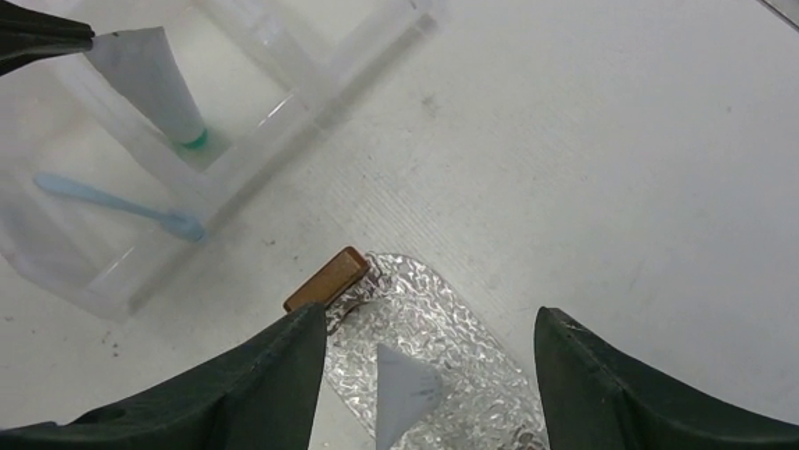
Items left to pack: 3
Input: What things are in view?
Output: In view are a translucent divided tray, a light-blue toothbrush, a white tube with a green cap, a brown block, a crinkled silver item, a white tapered object and black gripper fingers.
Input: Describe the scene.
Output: A pale surface holds a translucent divided tray at the upper left, with a light-blue toothbrush and a white tube with a green cap in it. Near the bottom, a brown block sits beside a shiny, crinkled silver item, with a white tapered object near it. Black gripper fingers reach in from the bottom, and another dark gripper tip holds the tube at the upper left.
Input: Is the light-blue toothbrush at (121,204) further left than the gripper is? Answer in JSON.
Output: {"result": true}
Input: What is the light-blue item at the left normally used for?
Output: It looks like a toothbrush, which is used for cleaning teeth.
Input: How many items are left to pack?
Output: There are 3 items left to pack.
